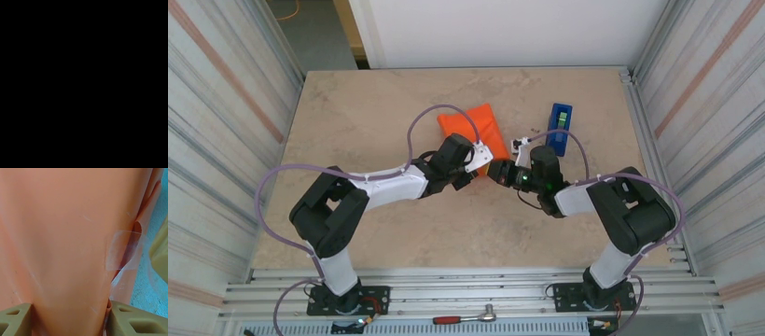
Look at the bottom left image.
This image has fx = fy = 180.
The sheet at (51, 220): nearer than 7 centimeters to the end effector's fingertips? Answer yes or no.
yes
